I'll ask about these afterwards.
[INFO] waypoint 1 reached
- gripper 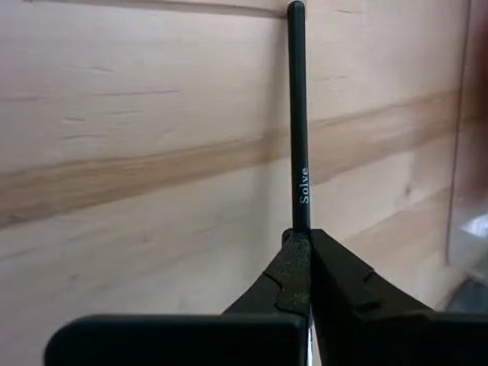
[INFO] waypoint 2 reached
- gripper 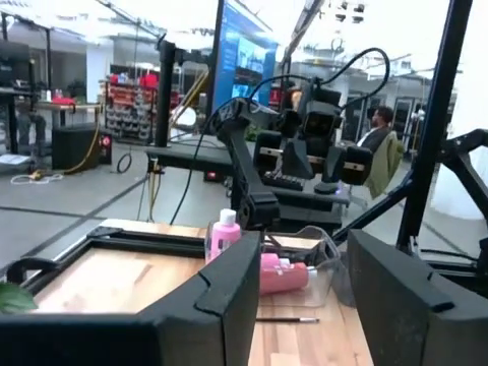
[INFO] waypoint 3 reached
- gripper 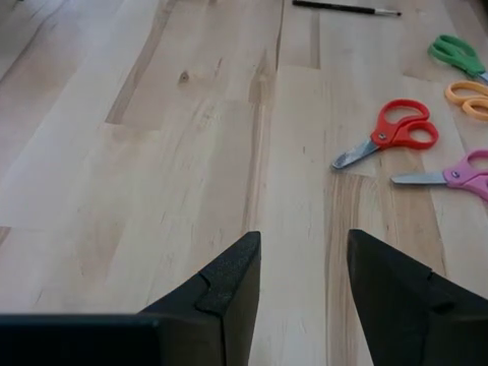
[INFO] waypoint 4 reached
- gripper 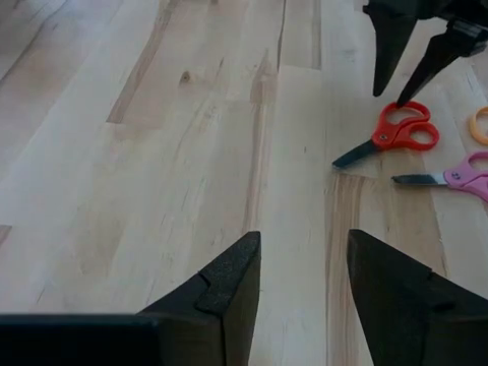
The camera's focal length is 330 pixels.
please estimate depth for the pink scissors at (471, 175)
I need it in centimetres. 25.0
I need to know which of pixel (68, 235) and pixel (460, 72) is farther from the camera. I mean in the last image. pixel (460, 72)
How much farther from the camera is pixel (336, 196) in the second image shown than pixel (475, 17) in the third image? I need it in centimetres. 75.2
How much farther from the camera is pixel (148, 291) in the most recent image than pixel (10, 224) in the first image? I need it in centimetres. 12.1
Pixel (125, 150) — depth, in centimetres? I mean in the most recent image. 25.2
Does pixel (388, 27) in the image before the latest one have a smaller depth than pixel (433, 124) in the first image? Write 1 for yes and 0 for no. 0
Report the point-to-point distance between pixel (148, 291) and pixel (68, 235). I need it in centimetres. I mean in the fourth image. 6.2
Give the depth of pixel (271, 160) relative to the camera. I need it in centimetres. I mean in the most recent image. 25.4
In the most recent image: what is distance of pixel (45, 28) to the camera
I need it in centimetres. 32.9
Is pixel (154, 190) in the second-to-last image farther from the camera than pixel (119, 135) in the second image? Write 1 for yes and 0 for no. 0
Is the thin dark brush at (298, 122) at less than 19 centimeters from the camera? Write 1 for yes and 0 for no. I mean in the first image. 1
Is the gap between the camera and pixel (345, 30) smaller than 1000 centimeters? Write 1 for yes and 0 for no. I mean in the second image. 1
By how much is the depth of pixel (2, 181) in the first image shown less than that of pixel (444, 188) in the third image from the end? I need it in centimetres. 371.6
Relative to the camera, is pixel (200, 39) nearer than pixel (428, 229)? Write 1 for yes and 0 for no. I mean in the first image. 1
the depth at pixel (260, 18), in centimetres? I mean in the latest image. 37.1
